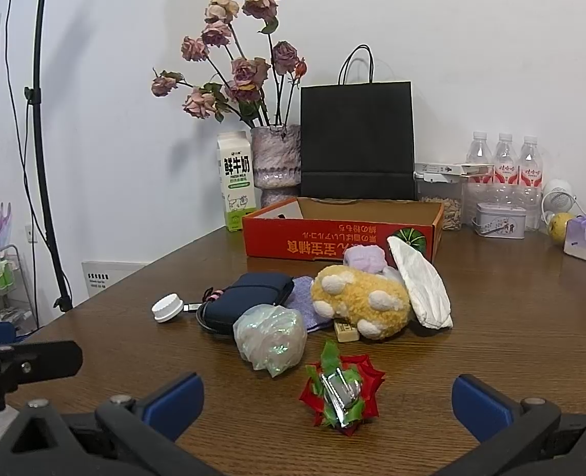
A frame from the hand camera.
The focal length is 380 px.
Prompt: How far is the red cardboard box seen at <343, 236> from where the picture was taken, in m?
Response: 0.587 m

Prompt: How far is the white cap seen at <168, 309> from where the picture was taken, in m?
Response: 0.438 m

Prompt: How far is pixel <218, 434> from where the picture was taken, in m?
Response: 0.253 m

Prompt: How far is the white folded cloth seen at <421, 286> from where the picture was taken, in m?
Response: 0.376 m

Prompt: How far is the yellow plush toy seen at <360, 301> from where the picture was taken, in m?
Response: 0.356 m

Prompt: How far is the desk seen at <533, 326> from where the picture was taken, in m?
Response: 0.355 m

